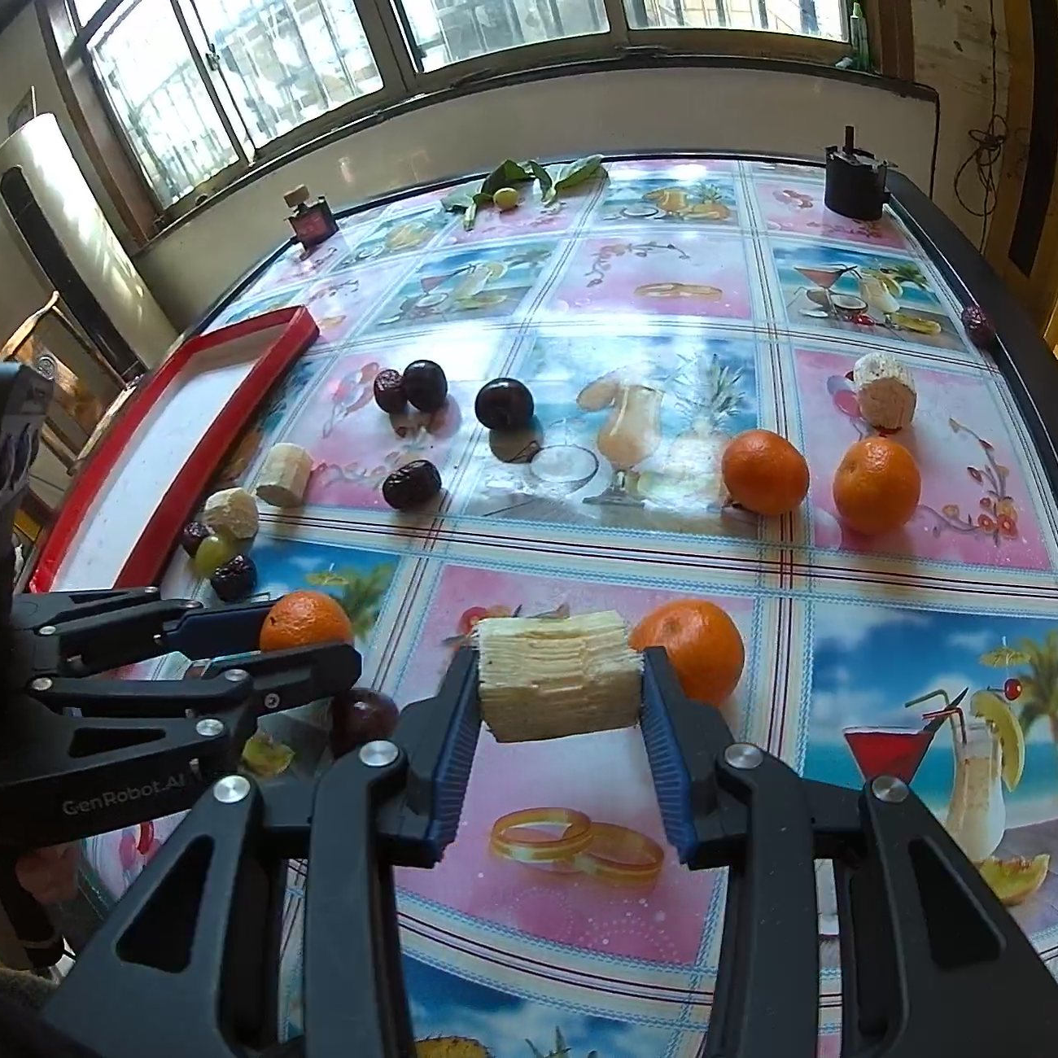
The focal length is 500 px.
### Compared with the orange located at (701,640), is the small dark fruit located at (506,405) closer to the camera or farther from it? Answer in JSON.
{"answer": "farther"}

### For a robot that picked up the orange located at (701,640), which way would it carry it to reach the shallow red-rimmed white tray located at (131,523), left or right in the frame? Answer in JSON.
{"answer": "left"}

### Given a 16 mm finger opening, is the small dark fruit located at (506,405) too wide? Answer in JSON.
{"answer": true}

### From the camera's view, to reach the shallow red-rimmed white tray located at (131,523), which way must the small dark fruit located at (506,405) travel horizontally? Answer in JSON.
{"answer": "left"}

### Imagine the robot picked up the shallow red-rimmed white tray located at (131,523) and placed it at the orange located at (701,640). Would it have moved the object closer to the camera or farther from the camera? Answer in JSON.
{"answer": "closer"}

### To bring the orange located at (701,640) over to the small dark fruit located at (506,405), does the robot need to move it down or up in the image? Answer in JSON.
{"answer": "up"}

